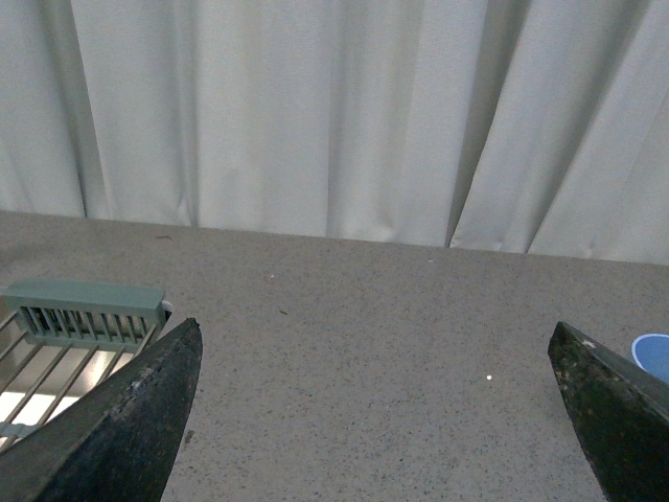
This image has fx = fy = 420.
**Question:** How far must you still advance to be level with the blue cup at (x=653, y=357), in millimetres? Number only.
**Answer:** 184

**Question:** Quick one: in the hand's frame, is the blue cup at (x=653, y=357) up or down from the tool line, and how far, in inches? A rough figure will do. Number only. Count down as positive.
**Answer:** 7

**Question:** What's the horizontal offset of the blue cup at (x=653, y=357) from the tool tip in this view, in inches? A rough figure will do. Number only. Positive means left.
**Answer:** -10

